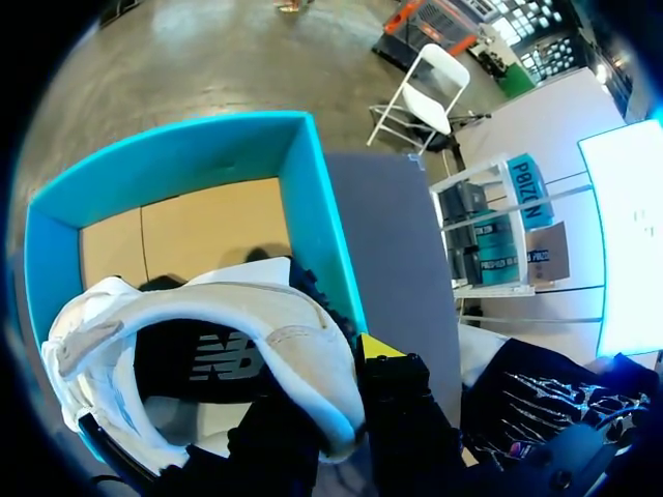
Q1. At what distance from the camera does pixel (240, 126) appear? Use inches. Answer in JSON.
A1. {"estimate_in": 6.1}

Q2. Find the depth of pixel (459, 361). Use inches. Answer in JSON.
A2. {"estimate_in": 17.1}

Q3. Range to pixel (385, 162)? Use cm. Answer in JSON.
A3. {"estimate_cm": 40.1}

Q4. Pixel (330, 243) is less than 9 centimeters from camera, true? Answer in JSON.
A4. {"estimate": false}

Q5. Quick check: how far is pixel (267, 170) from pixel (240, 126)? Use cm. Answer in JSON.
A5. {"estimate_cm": 10.3}

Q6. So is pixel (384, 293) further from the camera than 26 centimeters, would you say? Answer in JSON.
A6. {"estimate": true}

